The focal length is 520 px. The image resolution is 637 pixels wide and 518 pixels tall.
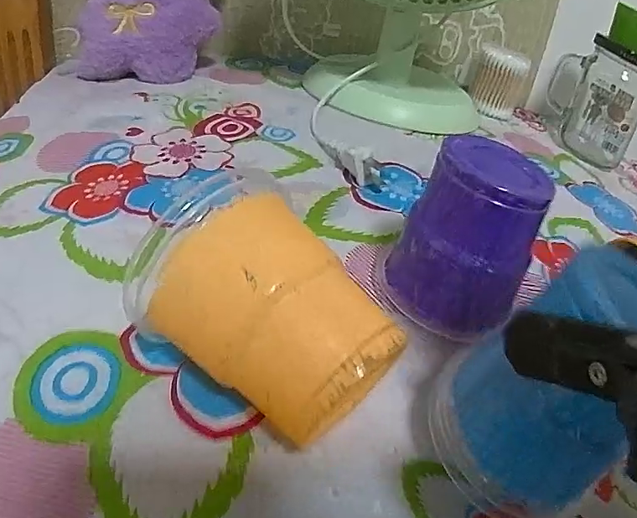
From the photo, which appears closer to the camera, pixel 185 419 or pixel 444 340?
pixel 185 419

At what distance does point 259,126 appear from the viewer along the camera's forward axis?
397mm

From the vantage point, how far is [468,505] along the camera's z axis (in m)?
0.169

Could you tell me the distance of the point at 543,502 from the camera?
0.148 meters

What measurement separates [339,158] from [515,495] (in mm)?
265

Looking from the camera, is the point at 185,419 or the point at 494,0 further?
the point at 494,0

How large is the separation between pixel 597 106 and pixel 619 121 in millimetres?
29

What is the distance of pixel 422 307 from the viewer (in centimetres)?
23.2

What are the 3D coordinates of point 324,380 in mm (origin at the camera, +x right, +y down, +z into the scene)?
(2, 36, 149)

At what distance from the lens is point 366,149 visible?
15.35 inches

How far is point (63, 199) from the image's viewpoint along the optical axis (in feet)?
0.942

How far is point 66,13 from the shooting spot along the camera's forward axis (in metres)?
0.497

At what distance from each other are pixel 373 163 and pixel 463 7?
16.2cm

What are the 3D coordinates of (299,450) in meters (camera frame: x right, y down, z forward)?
(-0.006, 0.069, 0.177)

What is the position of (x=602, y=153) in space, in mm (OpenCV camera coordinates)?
(304, -134, 495)

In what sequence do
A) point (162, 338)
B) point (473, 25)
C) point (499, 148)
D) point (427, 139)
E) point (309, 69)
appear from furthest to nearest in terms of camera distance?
point (473, 25) > point (309, 69) > point (427, 139) > point (499, 148) > point (162, 338)

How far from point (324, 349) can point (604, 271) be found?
87 millimetres

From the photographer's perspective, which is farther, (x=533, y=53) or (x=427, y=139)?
(x=533, y=53)

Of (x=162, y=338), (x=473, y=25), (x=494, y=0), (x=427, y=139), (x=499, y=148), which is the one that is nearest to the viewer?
(x=162, y=338)

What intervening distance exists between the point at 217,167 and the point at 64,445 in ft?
0.713

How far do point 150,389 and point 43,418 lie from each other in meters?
0.044

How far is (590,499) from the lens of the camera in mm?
179

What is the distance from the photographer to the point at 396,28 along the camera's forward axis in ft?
1.478
